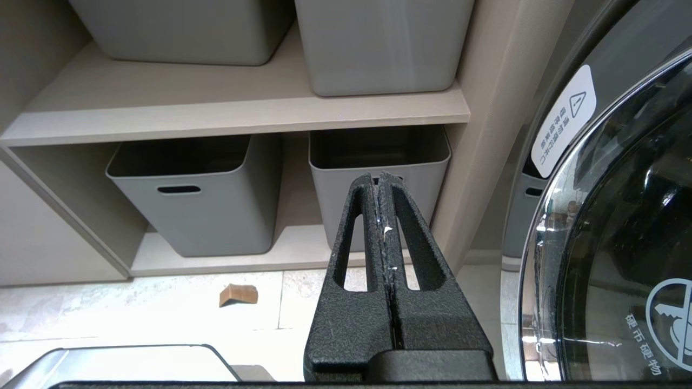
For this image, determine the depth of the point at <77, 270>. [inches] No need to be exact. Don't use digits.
Thirty-one inches.
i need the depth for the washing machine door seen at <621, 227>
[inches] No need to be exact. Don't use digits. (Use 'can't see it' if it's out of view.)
Ten inches.
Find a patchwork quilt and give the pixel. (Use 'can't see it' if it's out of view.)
can't see it
